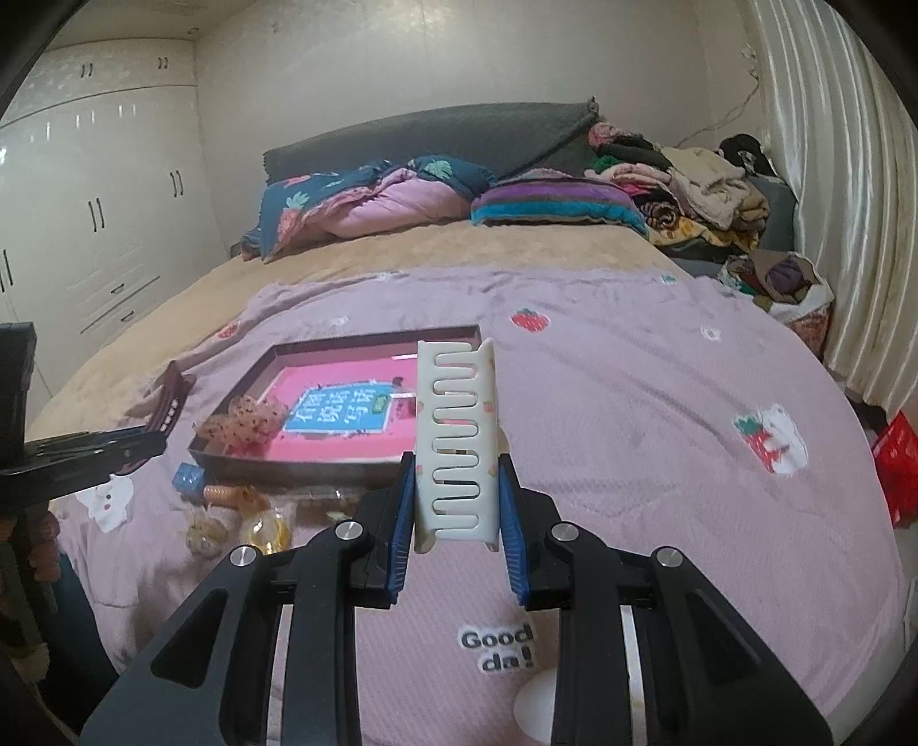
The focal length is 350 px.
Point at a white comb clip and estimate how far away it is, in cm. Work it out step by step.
Pixel: (455, 438)
Edges: (457, 342), (457, 540)
Apparent span = 540 − 342 = 198 px
Physical span ≈ 6.5 cm
Depth = focal length × physical span ÷ apparent span = 350 × 6.5 ÷ 198 = 11.5 cm
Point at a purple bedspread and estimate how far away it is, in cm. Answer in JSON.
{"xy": [631, 436], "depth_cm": 29.2}
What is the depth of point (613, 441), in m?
0.292
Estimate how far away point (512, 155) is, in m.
1.722
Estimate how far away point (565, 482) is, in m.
0.266
